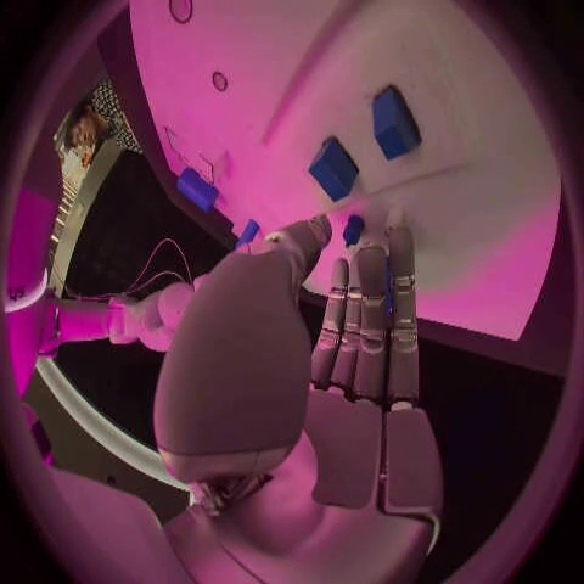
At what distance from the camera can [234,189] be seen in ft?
0.580

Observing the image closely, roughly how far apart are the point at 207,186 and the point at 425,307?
29.6 cm

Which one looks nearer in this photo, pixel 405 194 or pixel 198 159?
pixel 405 194

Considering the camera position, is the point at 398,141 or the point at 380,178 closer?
the point at 398,141

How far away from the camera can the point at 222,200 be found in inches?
8.86

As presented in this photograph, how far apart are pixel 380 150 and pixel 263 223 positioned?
165 mm

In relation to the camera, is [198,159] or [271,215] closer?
[198,159]

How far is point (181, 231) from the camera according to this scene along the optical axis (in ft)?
1.810

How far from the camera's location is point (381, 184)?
7.6cm

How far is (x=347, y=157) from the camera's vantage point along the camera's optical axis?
0.074 metres

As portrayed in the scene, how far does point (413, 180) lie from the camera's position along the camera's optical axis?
2.48 inches

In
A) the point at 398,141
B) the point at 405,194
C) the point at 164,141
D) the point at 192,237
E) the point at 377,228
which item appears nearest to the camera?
the point at 398,141

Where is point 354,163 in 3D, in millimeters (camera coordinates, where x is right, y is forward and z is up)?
(33, 75, 55)

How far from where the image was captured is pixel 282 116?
76 millimetres

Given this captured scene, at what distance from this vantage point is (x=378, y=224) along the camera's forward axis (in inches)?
4.02

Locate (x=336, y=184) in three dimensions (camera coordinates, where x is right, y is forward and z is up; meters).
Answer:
(0.021, 0.074, 0.043)

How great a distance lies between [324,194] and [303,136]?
38mm

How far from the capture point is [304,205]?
0.133 meters

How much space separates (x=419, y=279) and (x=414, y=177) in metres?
0.084

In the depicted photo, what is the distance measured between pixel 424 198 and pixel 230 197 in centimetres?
21.5

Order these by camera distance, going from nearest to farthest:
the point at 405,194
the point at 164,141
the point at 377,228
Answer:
1. the point at 405,194
2. the point at 377,228
3. the point at 164,141

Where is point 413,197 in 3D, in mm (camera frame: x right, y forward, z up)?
(65, 70, 41)

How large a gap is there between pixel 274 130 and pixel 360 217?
0.076 meters
